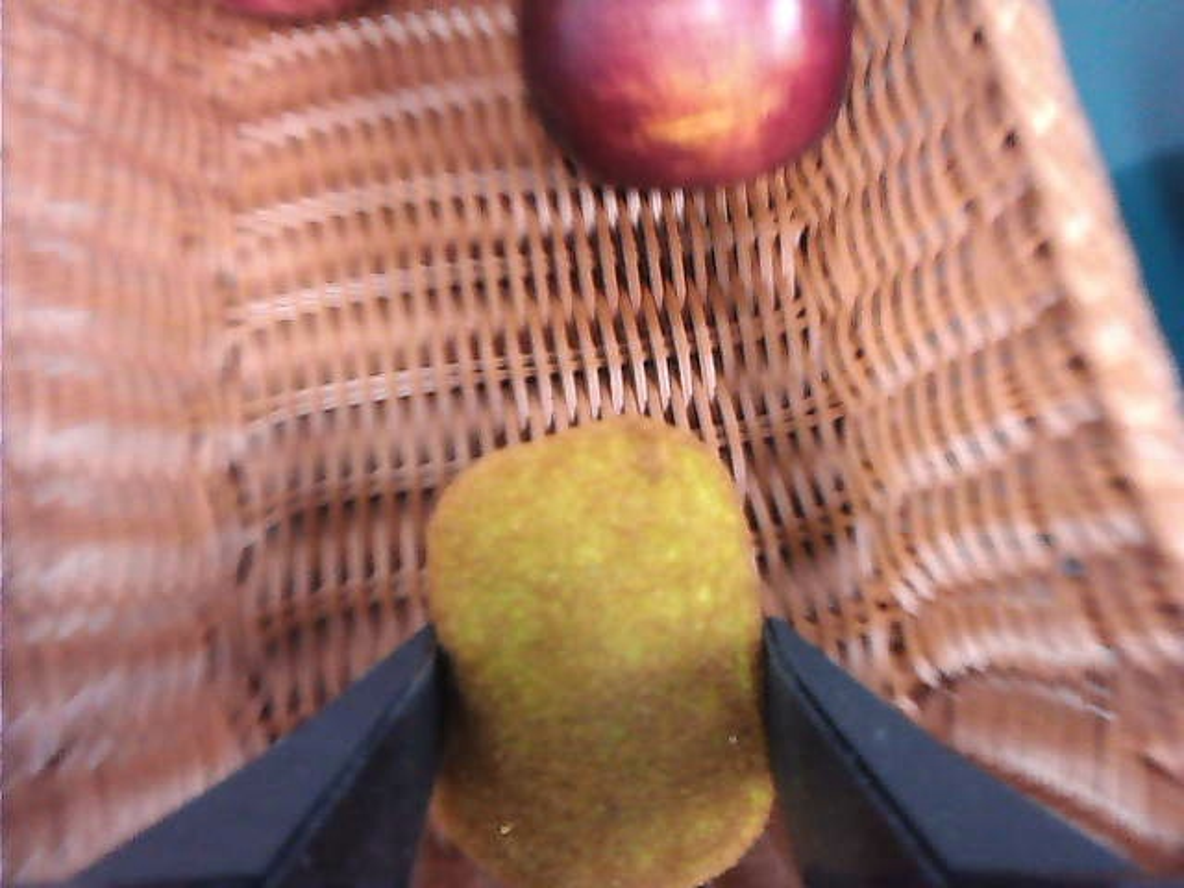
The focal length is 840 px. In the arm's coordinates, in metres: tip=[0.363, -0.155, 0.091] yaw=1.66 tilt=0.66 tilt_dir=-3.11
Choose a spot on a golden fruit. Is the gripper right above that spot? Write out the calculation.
Golden fruit: at (602, 666)
Where the gripper would land: (612, 647)
Gap right in the image ≈ -0.002 m
Gap up in the image ≈ -0.004 m
Image right, in the arm's axes = (cos(yaw), sin(yaw)) = (cos(1.66), sin(1.66)) = (-0.089, 0.996)
Image up, in the arm's axes = (-sin(yaw), cos(yaw)) = (-0.996, -0.089)
Move = gap right · image right + gap up · image up = -0.002 · (-0.089, 0.996) + (-0.004) · (-0.996, -0.089) = (0.004, -0.002) m
Goal = tip + move = (0.363, -0.155) + (0.004, -0.002) = (0.367, -0.157) m
Length of the move = √(0.004² + (-0.002)²) = 0.004 m
Lined up (within 0.02 m)? 0.004 < 0.02, so yes
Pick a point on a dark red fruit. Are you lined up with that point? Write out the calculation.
Dark red fruit: at (687, 74)
Where the gripper would land: (612, 647)
Gap right in the image ≈ 0.014 m
Gap up in the image ≈ 0.100 m
Image right, in the arm's axes = (cos(yaw), sin(yaw)) = (cos(1.66), sin(1.66)) = (-0.089, 0.996)
Image up, in the arm's axes = (-sin(yaw), cos(yaw)) = (-0.996, -0.089)
Move = gap right · image right + gap up · image up = 0.014 · (-0.089, 0.996) + 0.100 · (-0.996, -0.089) = (-0.101, 0.005) m
Goal = tip + move = (0.363, -0.155) + (-0.101, 0.005) = (0.262, -0.150) m
Length of the move = √((-0.101)² + 0.005²) = 0.101 m
Lined up (within 0.02 m)? 0.101 ≥ 0.02, so no
